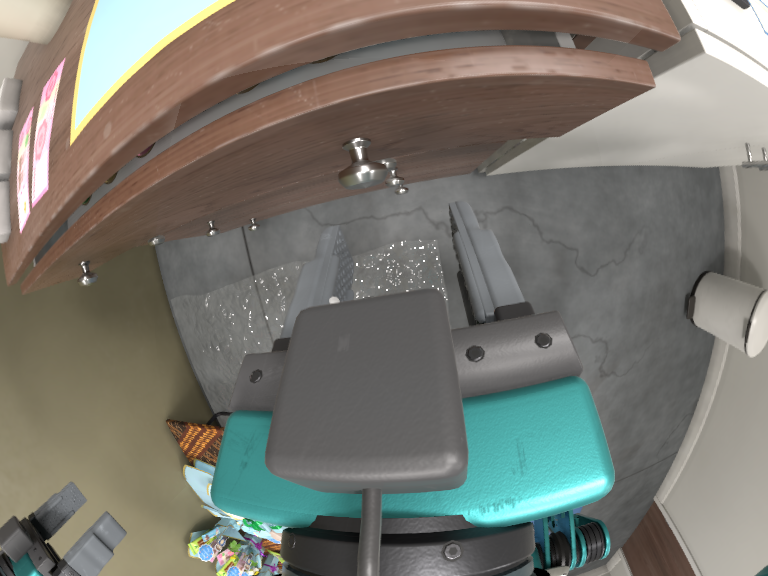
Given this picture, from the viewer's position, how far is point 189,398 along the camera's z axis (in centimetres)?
102.9

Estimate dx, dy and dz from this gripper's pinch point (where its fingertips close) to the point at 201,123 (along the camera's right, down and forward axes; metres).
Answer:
(-0.197, -0.142, 0.074)

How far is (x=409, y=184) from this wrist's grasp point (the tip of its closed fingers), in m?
0.71

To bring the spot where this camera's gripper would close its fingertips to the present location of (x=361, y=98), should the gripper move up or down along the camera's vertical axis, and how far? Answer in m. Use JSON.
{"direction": "up", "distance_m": 0.057}

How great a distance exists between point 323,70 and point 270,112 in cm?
14.1

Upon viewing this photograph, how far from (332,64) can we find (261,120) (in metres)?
0.15

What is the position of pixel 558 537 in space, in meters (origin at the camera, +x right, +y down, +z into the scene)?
(0.295, 0.422, 0.304)

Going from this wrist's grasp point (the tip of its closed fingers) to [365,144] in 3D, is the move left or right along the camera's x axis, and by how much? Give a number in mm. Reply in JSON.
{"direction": "left", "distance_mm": 20}

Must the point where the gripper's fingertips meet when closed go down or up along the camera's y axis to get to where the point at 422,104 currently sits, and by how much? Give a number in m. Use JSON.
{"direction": "up", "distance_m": 0.067}

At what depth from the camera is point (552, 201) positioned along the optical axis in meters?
0.76

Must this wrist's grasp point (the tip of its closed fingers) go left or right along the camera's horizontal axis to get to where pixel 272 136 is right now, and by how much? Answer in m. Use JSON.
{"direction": "left", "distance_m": 0.067}

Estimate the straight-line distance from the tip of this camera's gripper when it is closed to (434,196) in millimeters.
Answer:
708

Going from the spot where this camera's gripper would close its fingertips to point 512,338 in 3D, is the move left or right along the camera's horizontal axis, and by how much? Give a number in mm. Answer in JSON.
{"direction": "right", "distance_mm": 24}

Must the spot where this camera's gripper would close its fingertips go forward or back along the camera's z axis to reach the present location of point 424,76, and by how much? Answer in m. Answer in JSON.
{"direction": "back", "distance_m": 0.050}

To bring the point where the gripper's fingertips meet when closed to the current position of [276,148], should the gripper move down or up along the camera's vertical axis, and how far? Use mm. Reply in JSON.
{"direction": "up", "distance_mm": 55}

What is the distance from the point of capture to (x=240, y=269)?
941 millimetres

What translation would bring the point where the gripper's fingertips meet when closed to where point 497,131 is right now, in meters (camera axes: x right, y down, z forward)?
(0.083, -0.096, 0.043)

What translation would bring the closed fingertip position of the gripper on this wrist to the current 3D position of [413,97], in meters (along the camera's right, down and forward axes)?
(0.007, -0.064, -0.035)

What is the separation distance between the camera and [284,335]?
0.10 m

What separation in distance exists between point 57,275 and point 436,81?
518 millimetres
